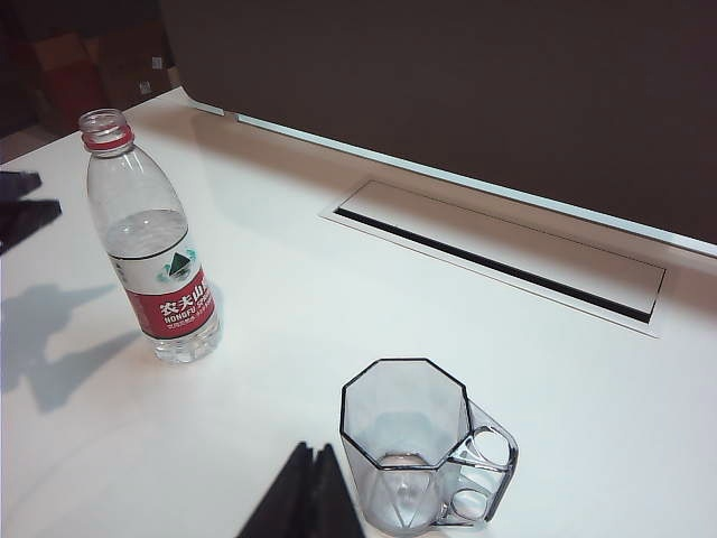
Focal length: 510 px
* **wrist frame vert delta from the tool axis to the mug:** down 16.6 cm
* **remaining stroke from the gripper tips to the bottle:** 27.1 cm
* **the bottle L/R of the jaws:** left
